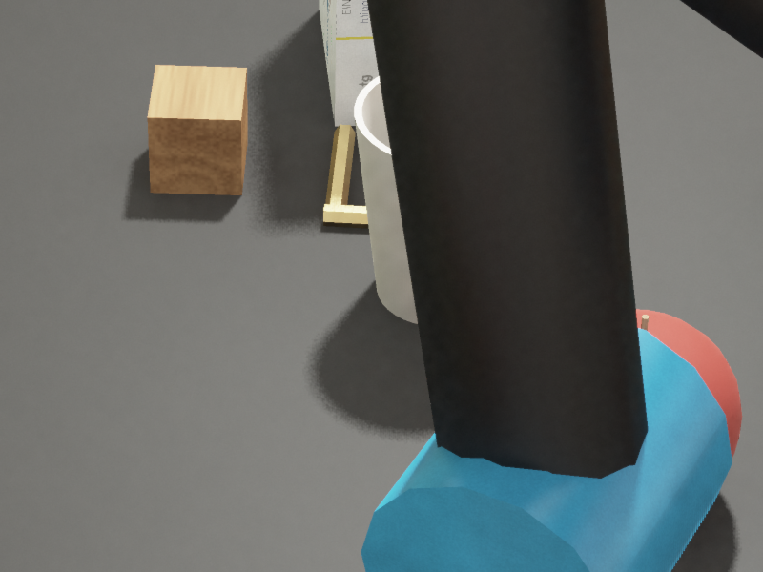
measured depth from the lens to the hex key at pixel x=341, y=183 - 113.9 cm
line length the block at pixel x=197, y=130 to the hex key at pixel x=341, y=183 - 6.6 cm
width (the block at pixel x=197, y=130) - 4.2 cm
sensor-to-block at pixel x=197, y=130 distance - 112.3 cm
